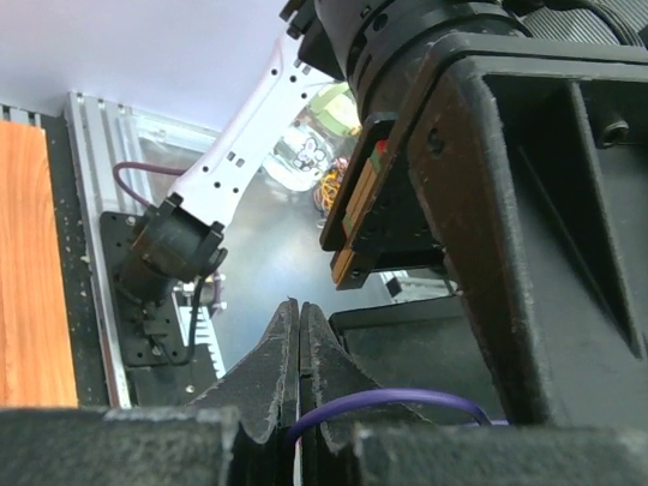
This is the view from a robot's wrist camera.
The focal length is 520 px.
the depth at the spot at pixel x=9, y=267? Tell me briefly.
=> Close to 50.5 cm.
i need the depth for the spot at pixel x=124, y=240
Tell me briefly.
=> 60.6 cm, roughly.
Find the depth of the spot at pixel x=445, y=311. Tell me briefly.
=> It's 15.6 cm away.
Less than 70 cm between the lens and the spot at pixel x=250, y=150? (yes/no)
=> yes
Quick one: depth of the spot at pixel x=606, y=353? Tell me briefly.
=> Approximately 8.4 cm.
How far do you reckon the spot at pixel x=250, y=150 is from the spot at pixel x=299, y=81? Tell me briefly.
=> My estimate is 7.8 cm.
